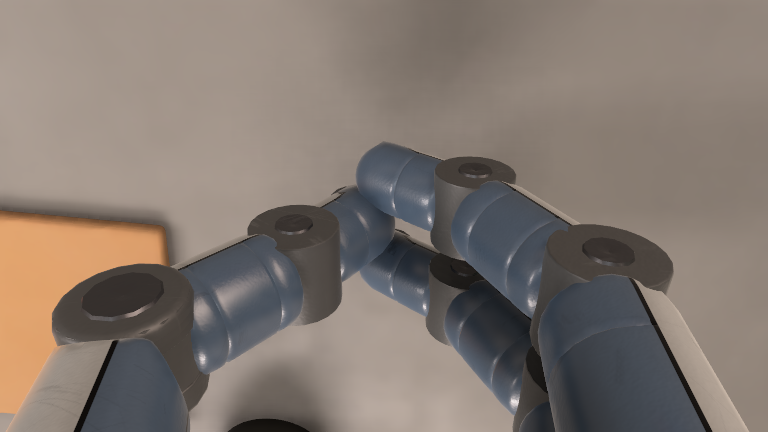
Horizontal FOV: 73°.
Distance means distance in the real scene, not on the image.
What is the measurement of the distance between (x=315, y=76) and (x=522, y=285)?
8.7 centimetres

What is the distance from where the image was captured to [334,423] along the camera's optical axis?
20.7 centimetres

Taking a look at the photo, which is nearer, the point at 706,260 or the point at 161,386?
the point at 161,386

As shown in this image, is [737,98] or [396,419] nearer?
[737,98]

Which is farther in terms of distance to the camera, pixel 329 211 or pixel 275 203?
pixel 275 203

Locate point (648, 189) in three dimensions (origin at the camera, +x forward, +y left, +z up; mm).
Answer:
(156, -79, 8)

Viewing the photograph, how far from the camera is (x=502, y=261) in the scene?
0.283 ft

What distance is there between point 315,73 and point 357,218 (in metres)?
0.05

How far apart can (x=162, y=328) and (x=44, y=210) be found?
0.12 meters

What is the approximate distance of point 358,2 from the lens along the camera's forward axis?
133 millimetres

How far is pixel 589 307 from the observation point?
6.6cm

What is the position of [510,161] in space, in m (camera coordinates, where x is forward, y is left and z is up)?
(0.152, -0.037, 0.016)

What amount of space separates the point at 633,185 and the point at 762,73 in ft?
0.14

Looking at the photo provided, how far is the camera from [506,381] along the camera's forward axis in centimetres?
9.3

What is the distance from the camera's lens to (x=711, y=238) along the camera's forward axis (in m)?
0.16

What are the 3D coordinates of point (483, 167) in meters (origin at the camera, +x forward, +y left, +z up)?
(0.104, -0.020, 0.010)

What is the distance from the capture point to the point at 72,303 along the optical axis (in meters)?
0.08

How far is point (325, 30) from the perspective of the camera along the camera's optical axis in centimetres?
13.6

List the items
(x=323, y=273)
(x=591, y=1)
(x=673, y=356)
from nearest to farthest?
(x=673, y=356) < (x=323, y=273) < (x=591, y=1)

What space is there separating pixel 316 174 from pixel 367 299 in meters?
0.05

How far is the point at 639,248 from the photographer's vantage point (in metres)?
0.08

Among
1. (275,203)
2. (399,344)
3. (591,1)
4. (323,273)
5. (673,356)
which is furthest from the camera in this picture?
(399,344)

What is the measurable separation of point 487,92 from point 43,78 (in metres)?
0.12
